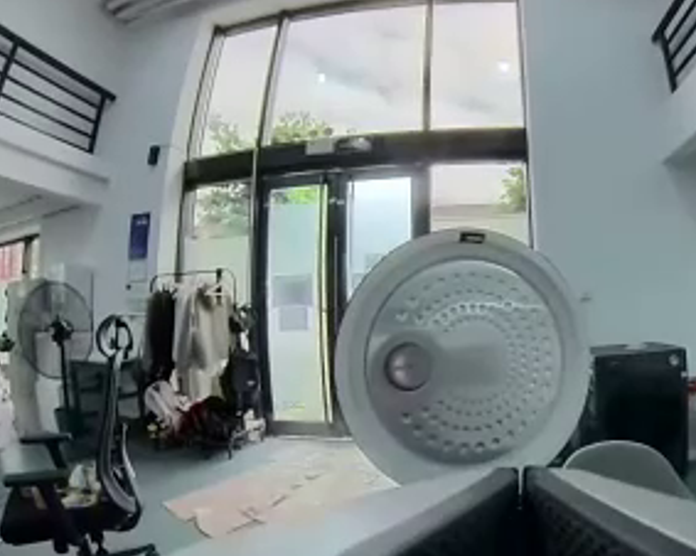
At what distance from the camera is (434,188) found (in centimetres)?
387.9

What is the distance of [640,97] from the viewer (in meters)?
2.81

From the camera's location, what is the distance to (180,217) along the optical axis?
493.6 cm

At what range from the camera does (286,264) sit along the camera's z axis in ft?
14.32

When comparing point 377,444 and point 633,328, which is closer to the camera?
point 377,444

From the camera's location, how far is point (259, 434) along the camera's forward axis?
13.341 ft

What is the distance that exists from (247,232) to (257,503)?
2886mm

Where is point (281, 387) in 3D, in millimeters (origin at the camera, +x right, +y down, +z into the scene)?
(-757, 1170, 4263)

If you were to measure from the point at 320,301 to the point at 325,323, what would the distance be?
0.24 meters

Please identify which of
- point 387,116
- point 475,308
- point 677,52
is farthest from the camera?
point 387,116

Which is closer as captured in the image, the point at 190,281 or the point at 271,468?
the point at 271,468

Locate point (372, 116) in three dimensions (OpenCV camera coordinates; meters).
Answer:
(0.190, -1.817, 4.213)

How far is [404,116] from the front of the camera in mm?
4066

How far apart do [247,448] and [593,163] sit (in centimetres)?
446.7

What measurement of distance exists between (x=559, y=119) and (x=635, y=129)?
814 millimetres

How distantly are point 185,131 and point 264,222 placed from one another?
1.78 metres

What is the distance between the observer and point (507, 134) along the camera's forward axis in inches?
140.77

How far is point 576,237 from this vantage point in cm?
302.4

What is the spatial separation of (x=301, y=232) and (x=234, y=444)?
2.25 metres

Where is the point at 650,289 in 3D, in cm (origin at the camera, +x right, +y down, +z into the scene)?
(273.4, 9.5, 267.3)

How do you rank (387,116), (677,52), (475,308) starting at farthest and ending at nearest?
(387,116) > (677,52) > (475,308)

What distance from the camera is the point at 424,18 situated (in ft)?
13.65

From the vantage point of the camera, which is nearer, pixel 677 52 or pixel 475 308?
pixel 475 308
